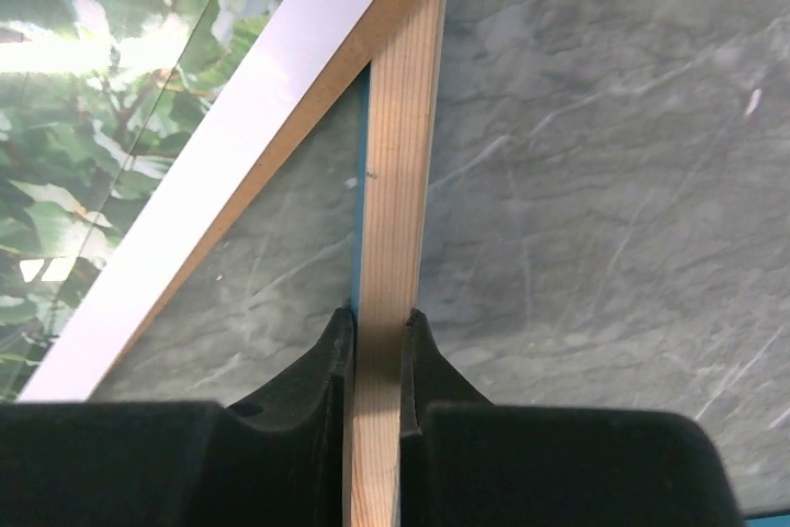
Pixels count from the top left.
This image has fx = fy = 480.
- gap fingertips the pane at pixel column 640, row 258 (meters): 0.093
